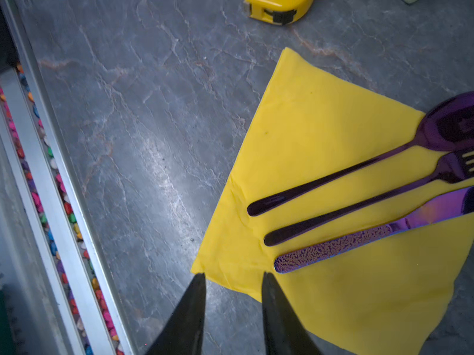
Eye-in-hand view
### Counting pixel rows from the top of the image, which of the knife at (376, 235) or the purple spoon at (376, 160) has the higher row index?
the knife

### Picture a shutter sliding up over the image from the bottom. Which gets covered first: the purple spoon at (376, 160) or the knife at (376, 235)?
the knife

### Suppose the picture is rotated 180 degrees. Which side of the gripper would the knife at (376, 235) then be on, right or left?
left

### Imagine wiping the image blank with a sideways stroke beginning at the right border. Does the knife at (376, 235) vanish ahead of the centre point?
yes

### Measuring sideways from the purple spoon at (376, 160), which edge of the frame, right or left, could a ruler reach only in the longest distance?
left

